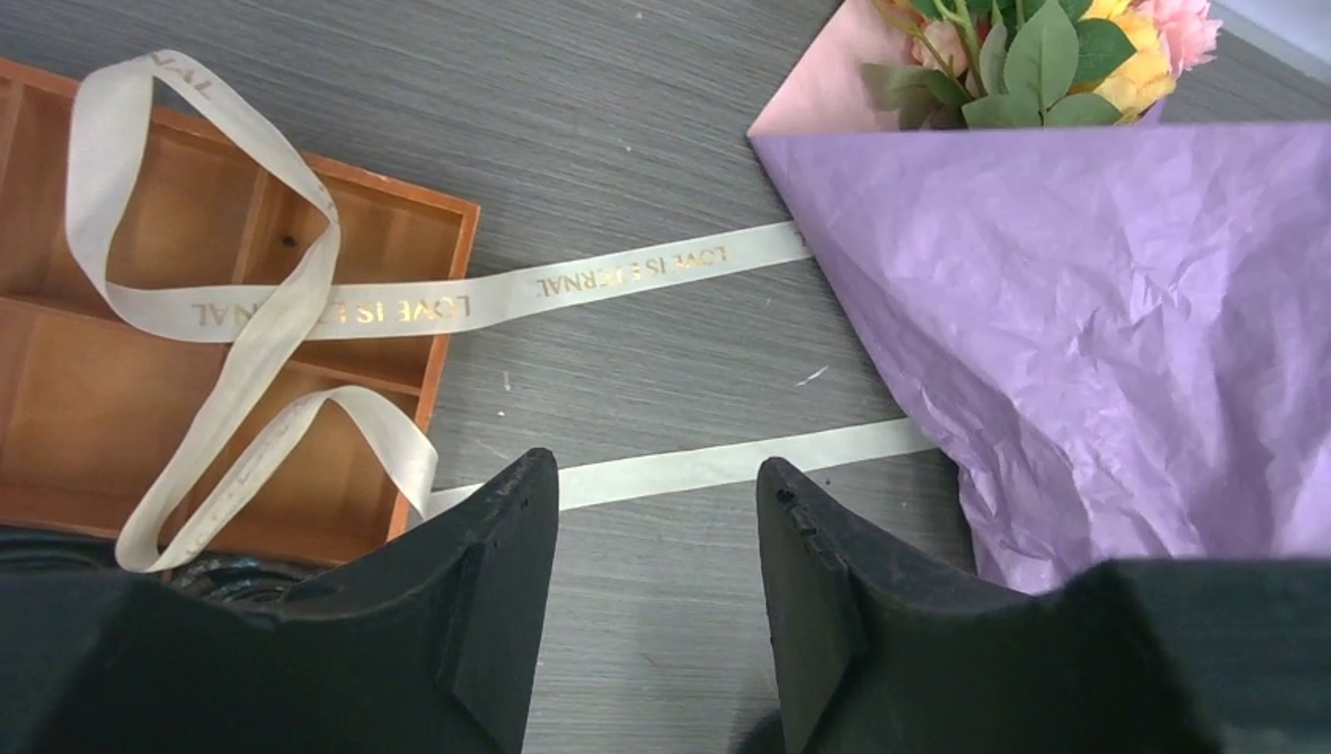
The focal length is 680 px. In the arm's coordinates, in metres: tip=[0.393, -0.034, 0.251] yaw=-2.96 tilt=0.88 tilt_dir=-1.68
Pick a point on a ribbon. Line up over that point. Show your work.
Ribbon: at (628, 275)
Spot straight below the gripper: (518, 399)
Gap right in the image ≈ 0.061 m
Gap up in the image ≈ 0.069 m
Image right, in the arm's axes = (cos(yaw), sin(yaw)) = (cos(-2.96), sin(-2.96)) = (-0.984, -0.181)
Image up, in the arm's axes = (-sin(yaw), cos(yaw)) = (0.181, -0.984)
Move = gap right × image right + gap up × image up = 0.061 × (-0.984, -0.181) + 0.069 × (0.181, -0.984) = (-0.048, -0.079) m
New position = tip + move = (0.393, -0.034) + (-0.048, -0.079) = (0.345, -0.113) m
Distance to move = √((-0.048)² + (-0.079)²) = 0.092 m
Already lined up (within 0.02 m)? 0.092 ≥ 0.02, so no
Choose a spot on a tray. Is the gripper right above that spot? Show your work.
Tray: at (63, 377)
Spot straight below the gripper: (518, 399)
Gap right in the image ≈ -0.202 m
Gap up in the image ≈ 0.015 m
Image right, in the arm's axes = (cos(yaw), sin(yaw)) = (cos(-2.96), sin(-2.96)) = (-0.984, -0.181)
Image up, in the arm's axes = (-sin(yaw), cos(yaw)) = (0.181, -0.984)
Move = gap right × image right + gap up × image up = -0.202 × (-0.984, -0.181) + 0.015 × (0.181, -0.984) = (0.201, 0.022) m
New position = tip + move = (0.393, -0.034) + (0.201, 0.022) = (0.594, -0.012) m
Distance to move = √(0.201² + 0.022²) = 0.202 m
Lined up (within 0.02 m)? 0.202 ≥ 0.02, so no
